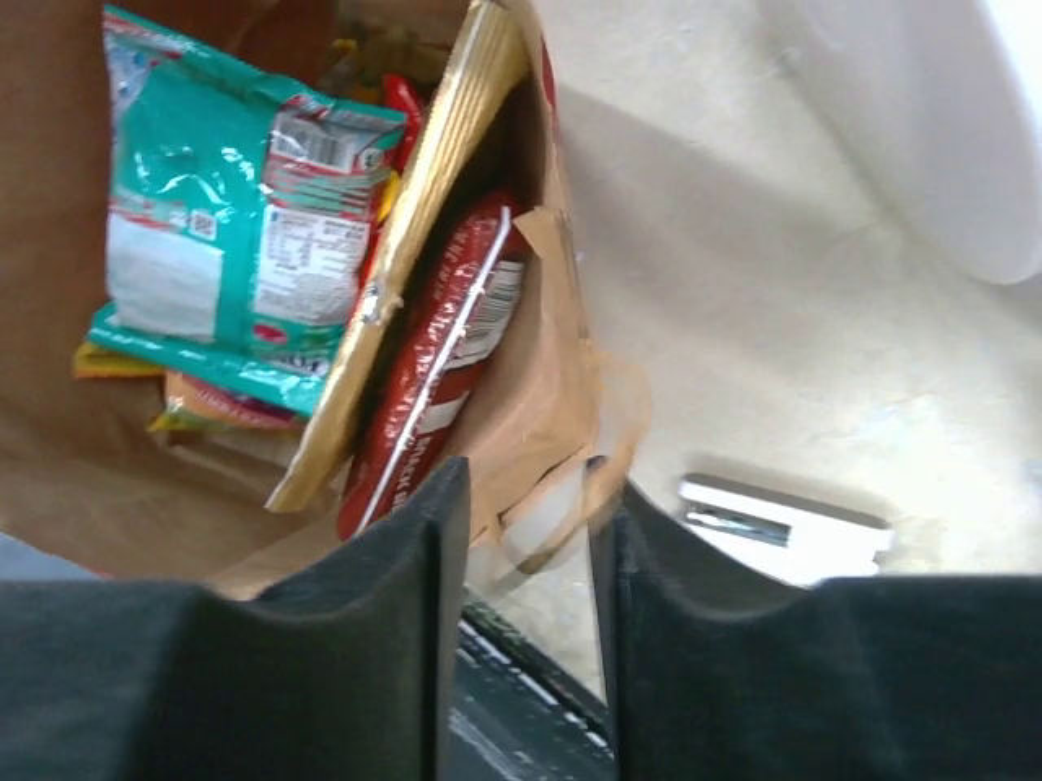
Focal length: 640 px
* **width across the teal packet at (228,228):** 12.2cm
